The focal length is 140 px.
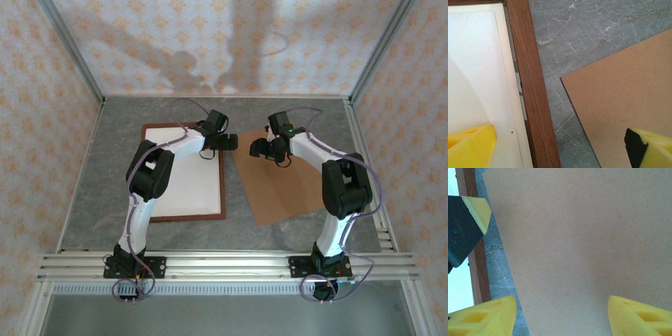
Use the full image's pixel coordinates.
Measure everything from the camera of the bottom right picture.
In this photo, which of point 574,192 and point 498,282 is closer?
point 574,192

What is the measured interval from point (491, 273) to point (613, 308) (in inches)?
6.79

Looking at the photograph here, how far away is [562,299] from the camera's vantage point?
15.4 centimetres

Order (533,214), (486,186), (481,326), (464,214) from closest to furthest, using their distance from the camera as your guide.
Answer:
(481,326) → (464,214) → (533,214) → (486,186)

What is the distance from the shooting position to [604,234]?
0.128m

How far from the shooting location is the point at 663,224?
11.0 cm

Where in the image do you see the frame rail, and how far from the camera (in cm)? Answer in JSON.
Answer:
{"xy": [474, 255], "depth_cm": 18.6}

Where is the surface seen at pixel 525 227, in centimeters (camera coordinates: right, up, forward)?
(-4.2, 2.8, 16.0)

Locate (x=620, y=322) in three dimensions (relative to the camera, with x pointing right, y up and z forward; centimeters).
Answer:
(3.3, -4.0, 7.5)

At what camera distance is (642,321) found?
60mm

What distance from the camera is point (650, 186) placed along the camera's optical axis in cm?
11.0

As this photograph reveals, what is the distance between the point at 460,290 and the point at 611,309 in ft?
0.779

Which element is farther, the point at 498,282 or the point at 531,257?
the point at 498,282

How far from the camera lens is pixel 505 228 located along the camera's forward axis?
0.563 feet

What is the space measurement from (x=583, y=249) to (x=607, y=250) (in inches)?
0.93

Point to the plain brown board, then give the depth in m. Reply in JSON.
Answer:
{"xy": [580, 237], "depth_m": 0.137}

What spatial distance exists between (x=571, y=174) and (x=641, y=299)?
0.443 ft

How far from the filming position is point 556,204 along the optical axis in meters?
0.143

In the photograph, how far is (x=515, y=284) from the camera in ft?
0.584
